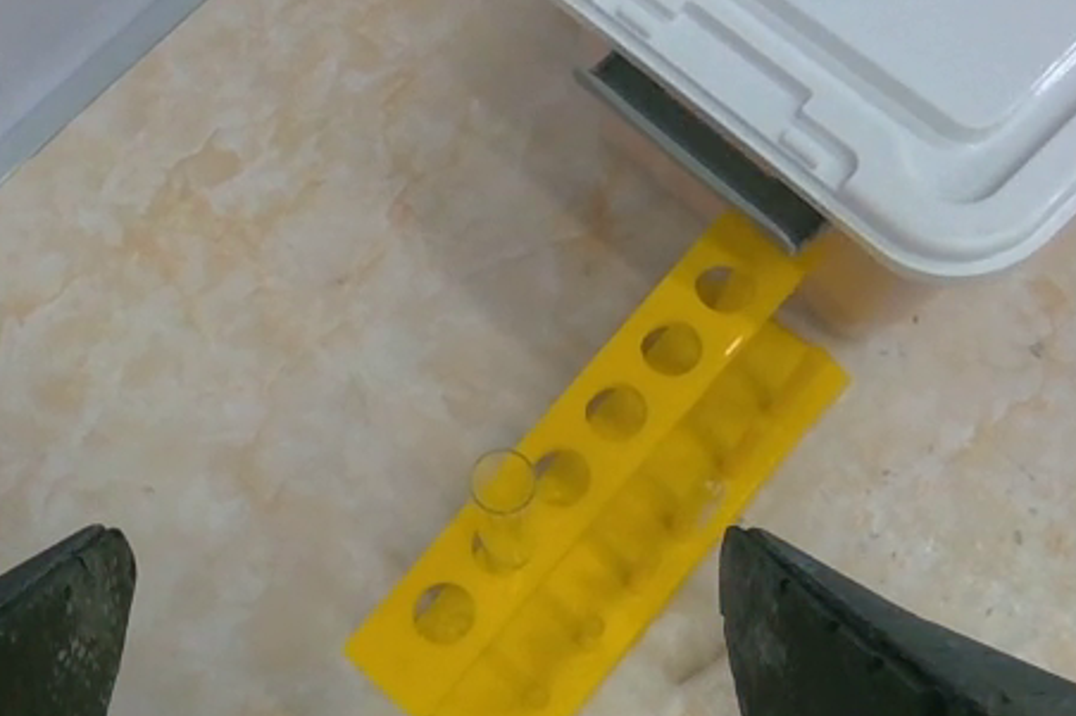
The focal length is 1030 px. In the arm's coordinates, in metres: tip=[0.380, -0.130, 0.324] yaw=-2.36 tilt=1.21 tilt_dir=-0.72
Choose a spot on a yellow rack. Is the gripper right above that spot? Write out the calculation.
Yellow rack: at (553, 631)
Spot straight below the gripper: (545, 700)
Gap right in the image: about 0.004 m
Gap up in the image: about 0.028 m
Image right, in the arm's axes = (cos(yaw), sin(yaw)) = (cos(-2.36), sin(-2.36)) = (-0.710, -0.704)
Image up, in the arm's axes = (-sin(yaw), cos(yaw)) = (0.704, -0.710)
Move = gap right * image right + gap up * image up = 0.004 * (-0.710, -0.704) + 0.028 * (0.704, -0.710) = (0.017, -0.023) m
Goal = tip + move = (0.380, -0.130) + (0.017, -0.023) = (0.397, -0.153) m
Length of the move = sqrt(0.017^2 + (-0.023)^2) = 0.029 m
Lined up (within 0.02 m)? 0.029 >= 0.02, so no
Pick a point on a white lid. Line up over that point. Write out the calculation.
White lid: at (953, 84)
Spot straight below the gripper: (545, 700)
Gap right in the image: about 0.144 m
Gap up in the image: about 0.177 m
Image right, in the arm's axes = (cos(yaw), sin(yaw)) = (cos(-2.36), sin(-2.36)) = (-0.710, -0.704)
Image up, in the arm's axes = (-sin(yaw), cos(yaw)) = (0.704, -0.710)
Move = gap right * image right + gap up * image up = 0.144 * (-0.710, -0.704) + 0.177 * (0.704, -0.710) = (0.022, -0.227) m
Goal = tip + move = (0.380, -0.130) + (0.022, -0.227) = (0.402, -0.357) m
Length of the move = sqrt(0.022^2 + (-0.227)^2) = 0.228 m
Already lined up (within 0.02 m)? 0.228 >= 0.02, so no
